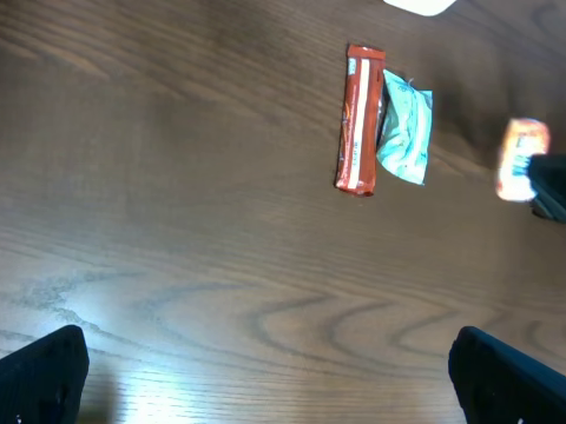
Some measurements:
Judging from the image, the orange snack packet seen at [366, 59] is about 6.9 in long.
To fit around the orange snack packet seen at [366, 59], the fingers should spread 1.6 in.
